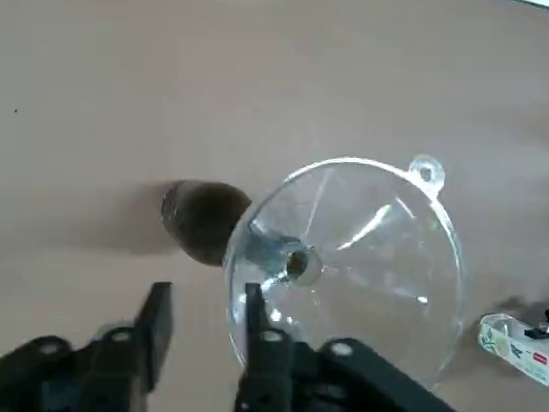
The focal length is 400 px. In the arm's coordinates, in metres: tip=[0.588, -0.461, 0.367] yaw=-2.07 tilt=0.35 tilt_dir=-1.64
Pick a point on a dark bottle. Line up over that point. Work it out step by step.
Dark bottle: at (202, 212)
Where the gripper would land: (137, 218)
Gap right in the image ≈ 0.049 m
Gap up in the image ≈ 0.018 m
Image right, in the arm's axes = (cos(yaw), sin(yaw)) = (cos(-2.07), sin(-2.07)) = (-0.479, -0.878)
Image up, in the arm's axes = (-sin(yaw), cos(yaw)) = (0.878, -0.479)
Move = gap right * image right + gap up * image up = 0.049 * (-0.479, -0.878) + 0.018 * (0.878, -0.479) = (-0.008, -0.052) m
Goal = tip + move = (0.588, -0.461) + (-0.008, -0.052) = (0.580, -0.513) m
Length of the move = sqrt((-0.008)^2 + (-0.052)^2) = 0.053 m
Lined up to begin with (within 0.02 m)? 0.053 >= 0.02, so no
